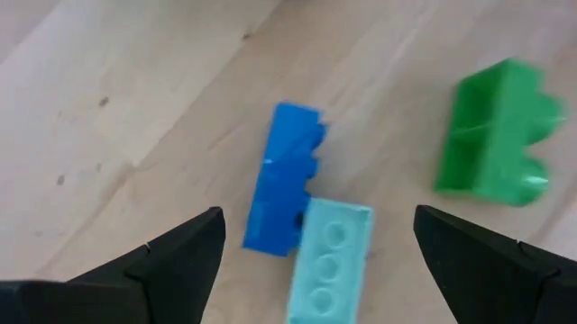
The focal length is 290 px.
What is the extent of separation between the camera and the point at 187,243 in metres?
0.076

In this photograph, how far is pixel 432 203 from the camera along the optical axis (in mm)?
158

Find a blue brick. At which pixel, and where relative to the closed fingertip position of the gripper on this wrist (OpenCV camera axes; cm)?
[285,178], offset (-1.2, -1.3, 1.6)

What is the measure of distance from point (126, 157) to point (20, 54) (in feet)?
0.270

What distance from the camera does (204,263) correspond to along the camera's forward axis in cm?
8.7

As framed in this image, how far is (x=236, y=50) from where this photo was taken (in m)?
0.161

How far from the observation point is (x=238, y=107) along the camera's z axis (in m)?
0.160

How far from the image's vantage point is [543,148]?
0.524 ft

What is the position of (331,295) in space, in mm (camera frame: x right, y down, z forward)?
(19, 63, 139)

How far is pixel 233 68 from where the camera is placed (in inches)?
6.32

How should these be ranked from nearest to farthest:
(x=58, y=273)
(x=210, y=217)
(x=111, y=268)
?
(x=111, y=268) < (x=210, y=217) < (x=58, y=273)

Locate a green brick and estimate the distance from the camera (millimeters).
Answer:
[496, 135], 126 millimeters

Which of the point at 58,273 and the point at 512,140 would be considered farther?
the point at 58,273

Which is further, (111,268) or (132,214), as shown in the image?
(132,214)

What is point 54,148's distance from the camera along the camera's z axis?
157mm

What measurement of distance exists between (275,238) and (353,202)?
2.03 inches

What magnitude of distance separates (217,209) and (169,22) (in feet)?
0.390

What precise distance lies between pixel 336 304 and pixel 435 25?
0.159 metres

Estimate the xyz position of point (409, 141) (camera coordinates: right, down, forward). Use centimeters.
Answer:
(6.5, -1.3, 16.0)

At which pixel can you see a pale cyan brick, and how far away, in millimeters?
(329, 261), 143 millimeters
